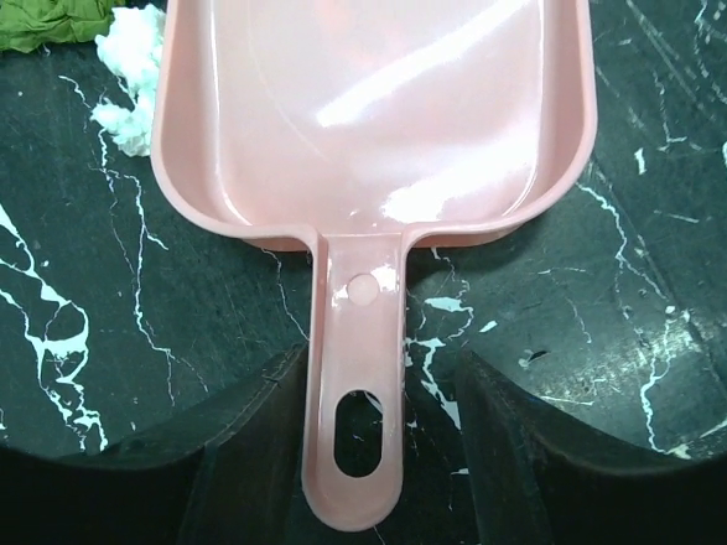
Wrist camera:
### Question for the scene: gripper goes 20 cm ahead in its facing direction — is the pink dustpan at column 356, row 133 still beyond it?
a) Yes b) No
b

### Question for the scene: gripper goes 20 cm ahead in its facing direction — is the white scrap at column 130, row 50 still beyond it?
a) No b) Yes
a

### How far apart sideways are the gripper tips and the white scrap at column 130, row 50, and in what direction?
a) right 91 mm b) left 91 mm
b

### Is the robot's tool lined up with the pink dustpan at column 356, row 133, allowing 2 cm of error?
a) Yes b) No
b

